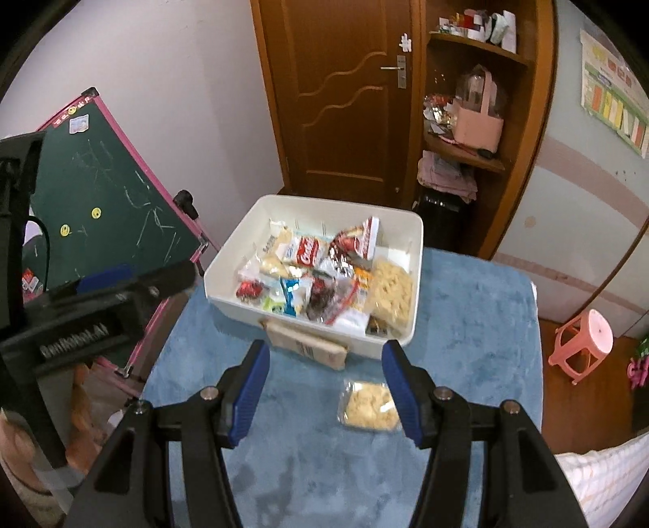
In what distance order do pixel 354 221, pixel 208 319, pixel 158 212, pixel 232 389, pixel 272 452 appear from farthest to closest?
1. pixel 158 212
2. pixel 354 221
3. pixel 208 319
4. pixel 272 452
5. pixel 232 389

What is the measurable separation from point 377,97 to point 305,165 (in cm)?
70.0

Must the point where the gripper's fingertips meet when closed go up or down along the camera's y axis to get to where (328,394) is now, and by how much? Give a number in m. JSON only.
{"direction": "down", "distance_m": 0.124}

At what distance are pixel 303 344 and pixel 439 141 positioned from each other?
2.819ft

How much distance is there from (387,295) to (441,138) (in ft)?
2.586

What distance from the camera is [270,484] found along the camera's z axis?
24.4 cm

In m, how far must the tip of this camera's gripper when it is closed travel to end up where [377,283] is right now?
0.213

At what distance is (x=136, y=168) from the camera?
1.659ft

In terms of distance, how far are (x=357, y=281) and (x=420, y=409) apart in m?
0.296

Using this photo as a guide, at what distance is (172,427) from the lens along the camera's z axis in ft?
0.197

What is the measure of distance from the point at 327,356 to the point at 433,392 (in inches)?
10.26

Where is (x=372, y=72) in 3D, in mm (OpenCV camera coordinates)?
(249, -1081, 940)

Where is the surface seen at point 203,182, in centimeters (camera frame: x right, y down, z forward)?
(-57.5, -45.8, 100.8)

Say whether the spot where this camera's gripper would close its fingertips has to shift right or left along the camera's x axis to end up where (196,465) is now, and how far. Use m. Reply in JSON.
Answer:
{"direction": "left", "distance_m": 0.035}

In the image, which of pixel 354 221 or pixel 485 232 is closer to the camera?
pixel 354 221

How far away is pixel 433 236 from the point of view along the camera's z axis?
1163mm

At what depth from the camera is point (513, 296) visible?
37.9cm

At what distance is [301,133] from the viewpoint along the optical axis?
4.566ft

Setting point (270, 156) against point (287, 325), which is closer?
point (287, 325)

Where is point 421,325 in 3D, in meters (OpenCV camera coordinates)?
(0.153, 0.073, 0.372)

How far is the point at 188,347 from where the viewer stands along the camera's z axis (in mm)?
379

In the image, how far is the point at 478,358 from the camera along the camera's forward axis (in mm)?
324

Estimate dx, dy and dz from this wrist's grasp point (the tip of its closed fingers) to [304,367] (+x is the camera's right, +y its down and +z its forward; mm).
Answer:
(-32, 93, 220)

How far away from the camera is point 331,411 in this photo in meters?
0.308

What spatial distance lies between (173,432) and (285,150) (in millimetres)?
1751

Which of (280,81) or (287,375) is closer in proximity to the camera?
(287,375)

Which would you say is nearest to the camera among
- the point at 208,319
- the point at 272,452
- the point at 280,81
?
the point at 272,452
